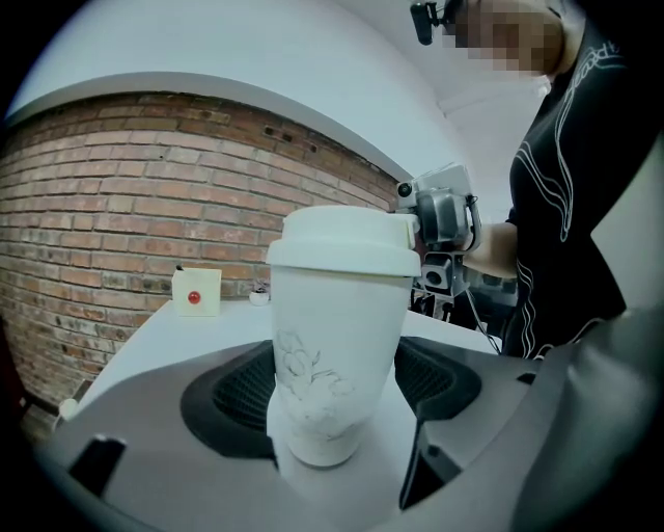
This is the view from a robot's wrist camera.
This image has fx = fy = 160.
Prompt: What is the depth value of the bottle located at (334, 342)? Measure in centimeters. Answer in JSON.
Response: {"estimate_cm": 5.5}

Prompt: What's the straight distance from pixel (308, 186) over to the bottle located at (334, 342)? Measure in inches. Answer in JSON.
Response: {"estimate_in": 24.5}

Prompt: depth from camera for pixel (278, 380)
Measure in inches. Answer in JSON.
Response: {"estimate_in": 2.9}

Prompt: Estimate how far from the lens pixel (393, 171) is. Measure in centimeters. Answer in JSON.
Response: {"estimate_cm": 72.7}

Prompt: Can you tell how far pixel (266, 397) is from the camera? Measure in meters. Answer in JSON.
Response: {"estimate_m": 0.067}

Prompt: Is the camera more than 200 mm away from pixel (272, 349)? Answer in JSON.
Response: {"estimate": false}

